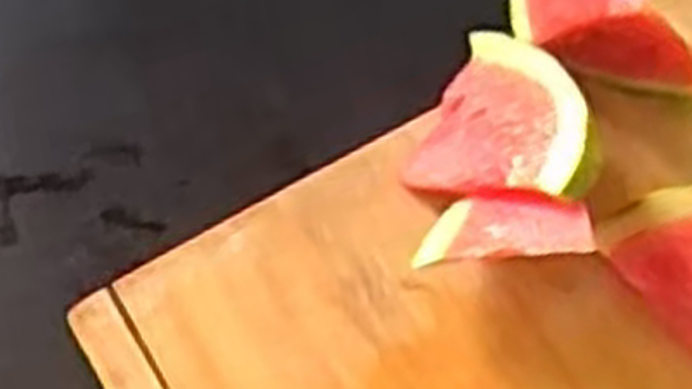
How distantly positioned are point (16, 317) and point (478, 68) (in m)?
0.21

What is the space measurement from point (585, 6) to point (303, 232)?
5.46 inches

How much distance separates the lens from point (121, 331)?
52.7 centimetres

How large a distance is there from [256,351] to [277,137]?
0.305 feet

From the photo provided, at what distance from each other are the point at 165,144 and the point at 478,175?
0.441ft

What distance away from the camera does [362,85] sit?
56.8 cm

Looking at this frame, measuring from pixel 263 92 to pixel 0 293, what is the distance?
135 millimetres

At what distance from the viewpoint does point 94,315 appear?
21.02 inches

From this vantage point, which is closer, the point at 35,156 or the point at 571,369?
the point at 571,369

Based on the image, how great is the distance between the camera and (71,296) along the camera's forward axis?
0.55 metres

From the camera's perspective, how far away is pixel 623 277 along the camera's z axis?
1.717 feet

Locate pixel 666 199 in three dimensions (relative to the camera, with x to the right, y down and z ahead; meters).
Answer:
(0.121, 0.002, 0.528)

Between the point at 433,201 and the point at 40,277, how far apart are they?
161 mm

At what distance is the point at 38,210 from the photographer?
569mm

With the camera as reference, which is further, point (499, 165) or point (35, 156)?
point (35, 156)

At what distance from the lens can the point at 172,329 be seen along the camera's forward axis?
532mm

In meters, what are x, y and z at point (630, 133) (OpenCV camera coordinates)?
(0.114, -0.024, 0.560)

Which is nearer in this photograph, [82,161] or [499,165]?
[499,165]

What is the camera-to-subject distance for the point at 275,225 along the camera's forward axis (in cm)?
54.3

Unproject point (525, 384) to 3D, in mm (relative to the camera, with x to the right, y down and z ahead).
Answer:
(66, 70, 513)

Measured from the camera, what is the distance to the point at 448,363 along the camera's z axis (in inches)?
20.45
